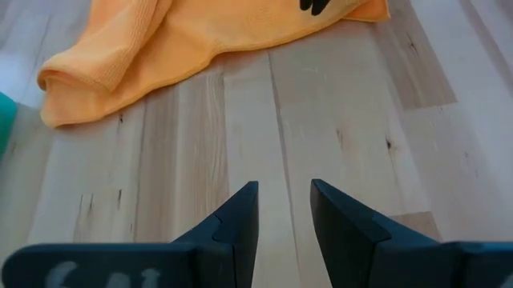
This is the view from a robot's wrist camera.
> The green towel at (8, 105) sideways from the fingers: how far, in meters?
left 0.275 m
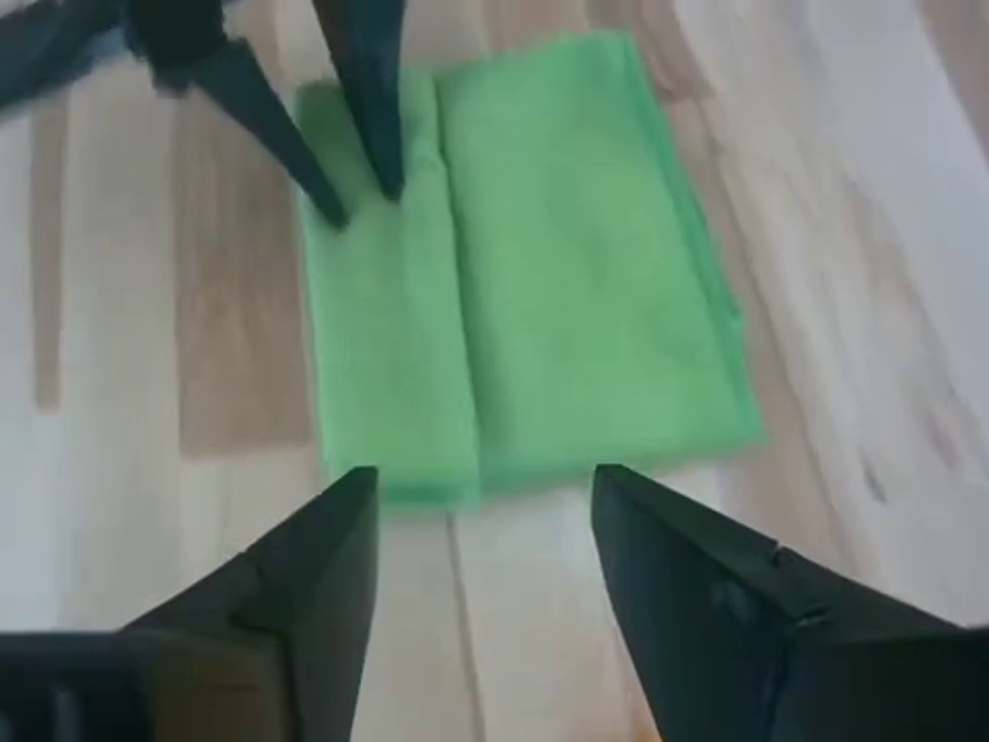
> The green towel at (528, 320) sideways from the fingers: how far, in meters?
right 0.029 m
